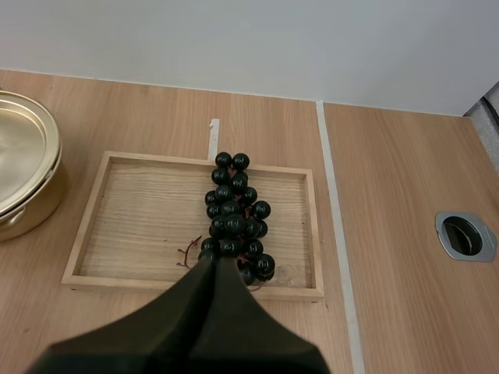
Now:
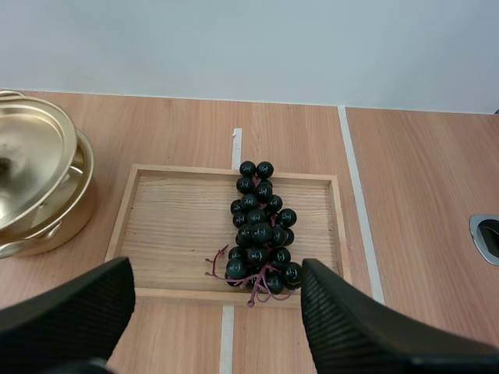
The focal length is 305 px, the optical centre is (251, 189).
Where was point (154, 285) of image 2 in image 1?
[124, 275]
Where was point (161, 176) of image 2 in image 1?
[135, 164]
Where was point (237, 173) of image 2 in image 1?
[213, 164]
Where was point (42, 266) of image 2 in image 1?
[3, 255]
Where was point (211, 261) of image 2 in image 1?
[184, 251]
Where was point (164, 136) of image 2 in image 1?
[139, 124]
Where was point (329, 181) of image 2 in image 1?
[304, 175]
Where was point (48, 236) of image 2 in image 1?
[10, 223]
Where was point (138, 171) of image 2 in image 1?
[110, 158]
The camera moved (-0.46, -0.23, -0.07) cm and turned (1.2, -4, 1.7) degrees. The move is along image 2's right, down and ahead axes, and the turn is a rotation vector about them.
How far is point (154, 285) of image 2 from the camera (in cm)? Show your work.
Same point in image 1: (124, 275)
Lens distortion: small
Without the rotation = (124, 275) rotated by (-1.2, 4, -1.7) degrees = (150, 283)
Parallax in x = 150 - 154 = -4 px, too small to triangulate
Depth ≈ 32.3 cm
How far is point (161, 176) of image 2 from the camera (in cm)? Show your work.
Same point in image 1: (135, 164)
Lens distortion: small
Without the rotation = (135, 164) rotated by (-1.2, 4, -1.7) degrees = (158, 174)
Parallax in x = 158 - 161 = -3 px, too small to triangulate
Depth ≈ 39.0 cm
